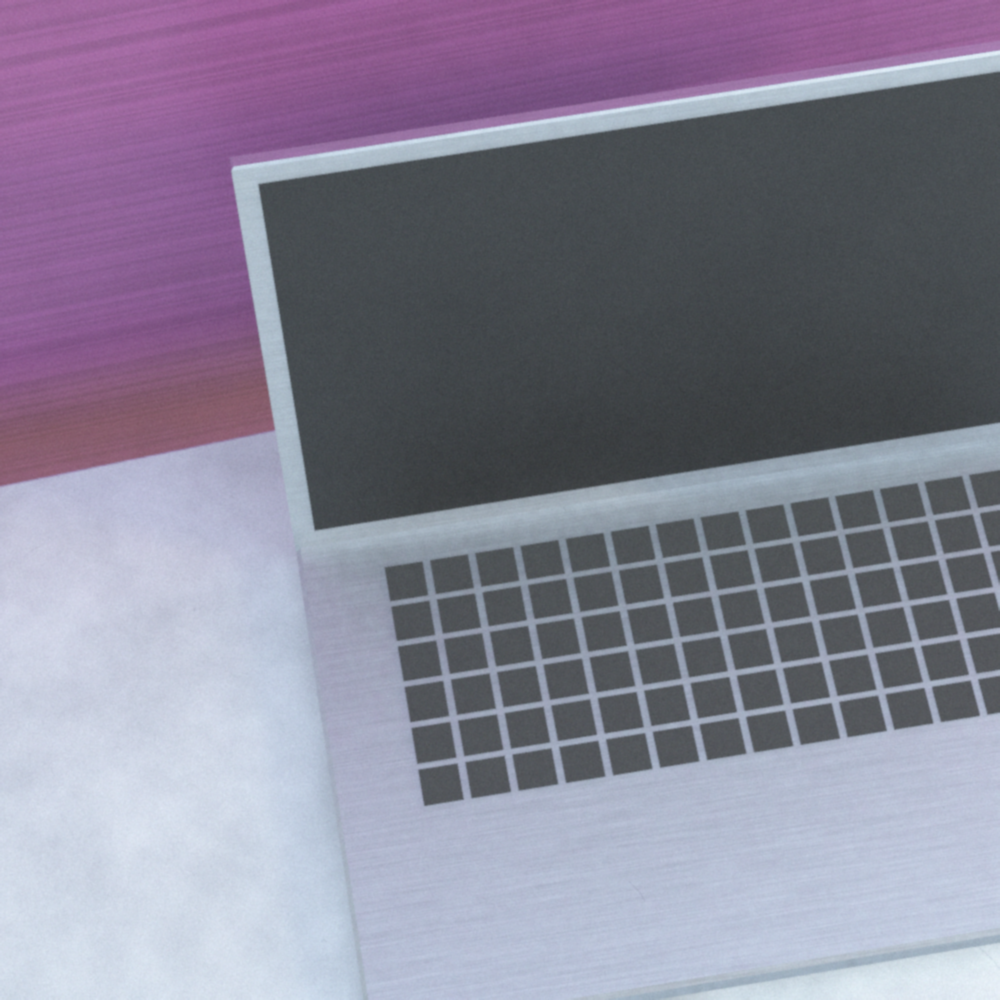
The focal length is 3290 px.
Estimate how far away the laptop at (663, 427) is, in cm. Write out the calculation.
Real size ≈ 34.1 cm
Edges: (614, 99), (748, 983)
Size in the image = sqrt((748 - 614)^2 + (983 - 99)^2) = 894 px
Depth = focal length * real size / size in the image = 3290 * 34.1 / 894 = 125.5 cm
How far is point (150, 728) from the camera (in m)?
1.34
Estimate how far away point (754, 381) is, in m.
1.34
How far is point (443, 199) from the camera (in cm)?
125.0
